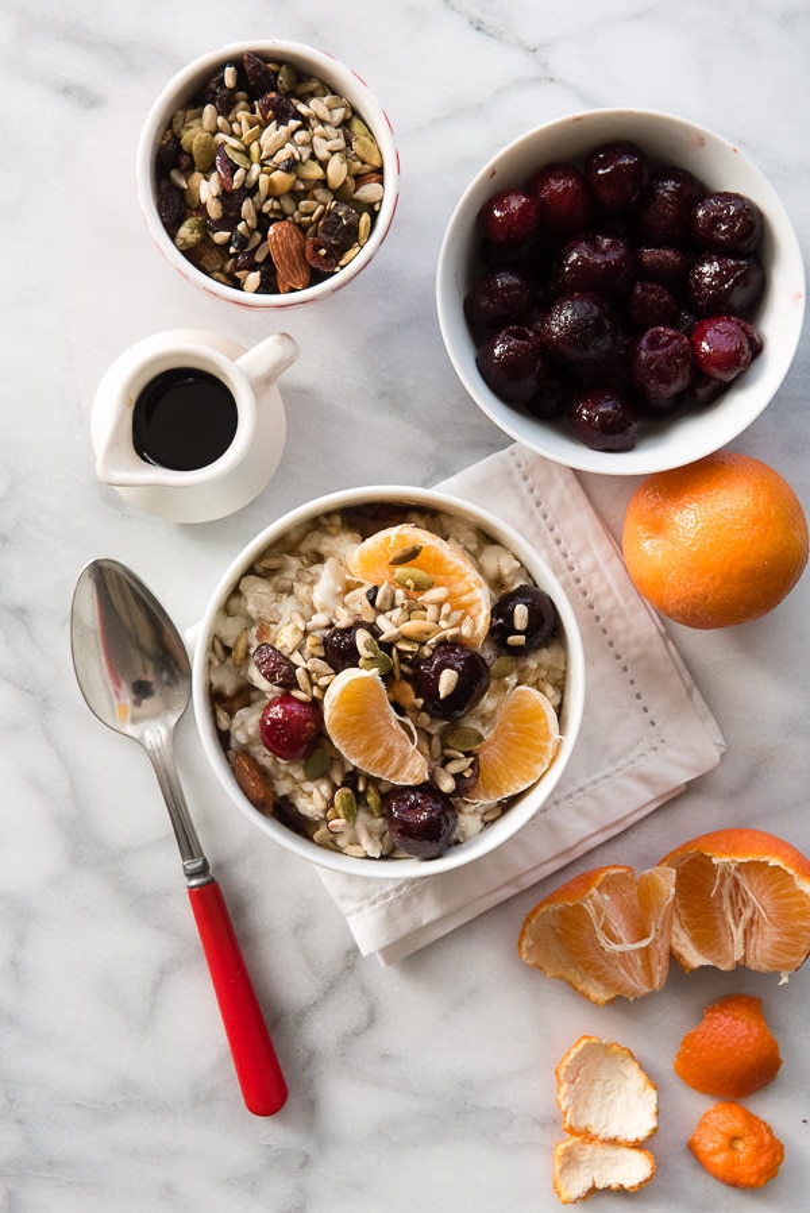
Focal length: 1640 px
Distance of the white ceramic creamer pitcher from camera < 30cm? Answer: no
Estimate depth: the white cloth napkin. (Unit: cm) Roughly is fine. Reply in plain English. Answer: The distance between the camera and the white cloth napkin comes out to 57cm.
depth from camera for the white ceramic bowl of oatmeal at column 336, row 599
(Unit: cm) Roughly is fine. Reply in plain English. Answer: In camera coordinates, the white ceramic bowl of oatmeal at column 336, row 599 has a depth of 51cm.
